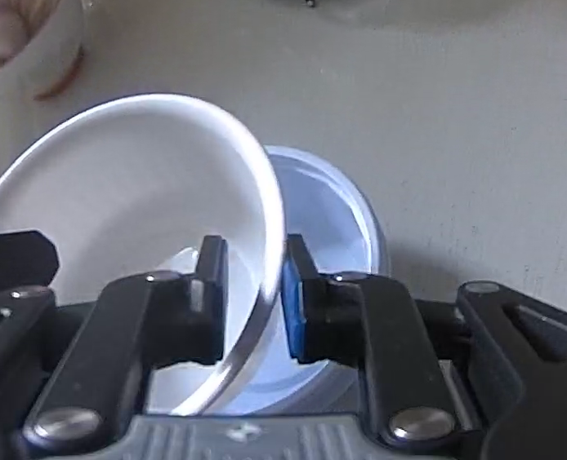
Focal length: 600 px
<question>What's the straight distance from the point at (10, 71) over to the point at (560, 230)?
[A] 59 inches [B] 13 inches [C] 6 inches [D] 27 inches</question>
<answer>[B] 13 inches</answer>
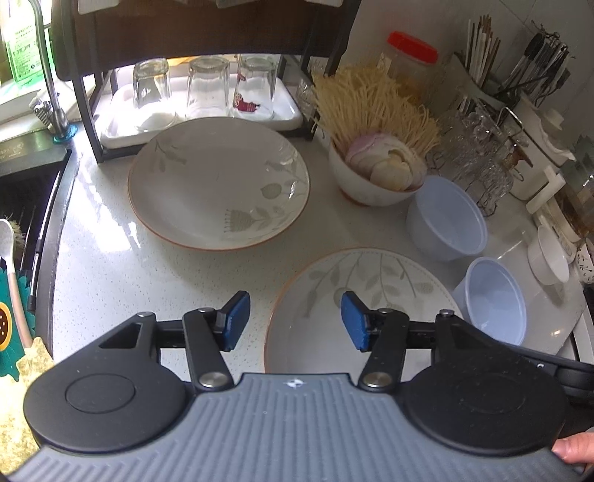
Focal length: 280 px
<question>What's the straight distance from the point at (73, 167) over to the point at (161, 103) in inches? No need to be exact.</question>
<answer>6 inches</answer>
